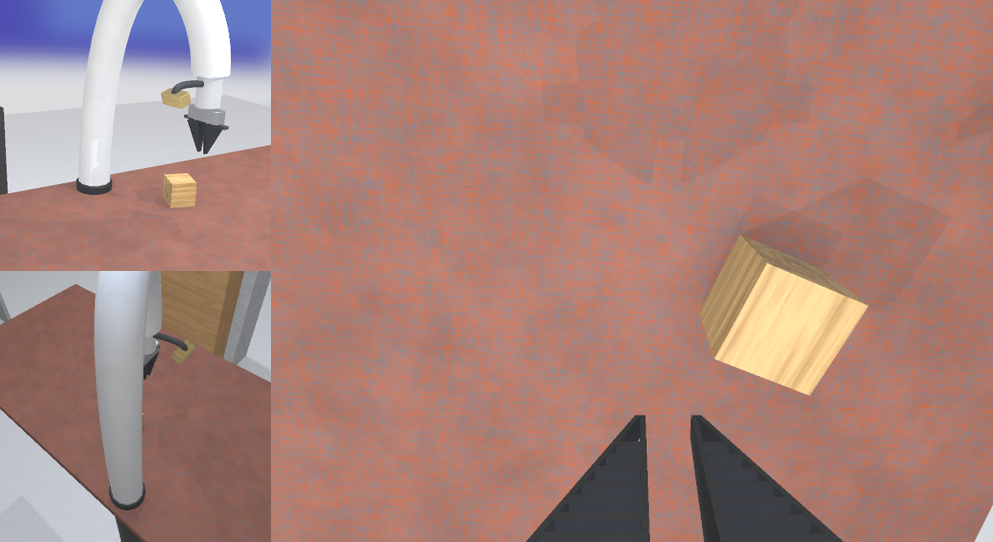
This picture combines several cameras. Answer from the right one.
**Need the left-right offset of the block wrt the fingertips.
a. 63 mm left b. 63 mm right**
b. 63 mm right

